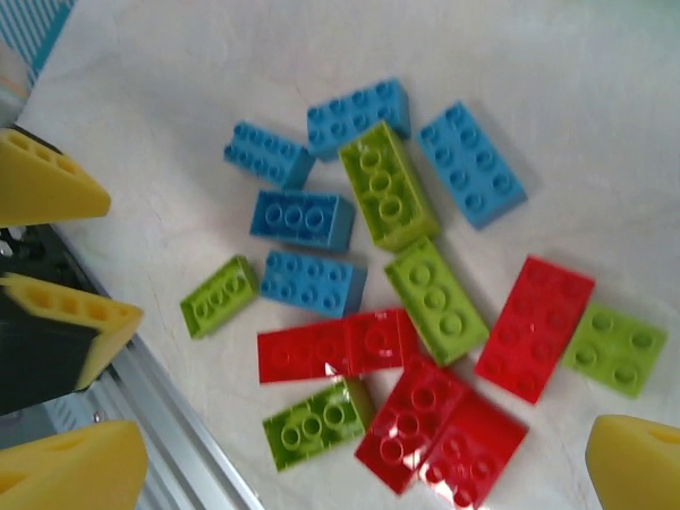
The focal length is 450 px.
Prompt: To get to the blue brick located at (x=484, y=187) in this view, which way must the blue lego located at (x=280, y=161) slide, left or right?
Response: Right.

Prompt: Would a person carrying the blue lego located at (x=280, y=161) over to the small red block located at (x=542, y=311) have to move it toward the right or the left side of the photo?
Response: Right.

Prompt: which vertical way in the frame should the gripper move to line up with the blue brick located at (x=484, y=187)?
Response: Up.

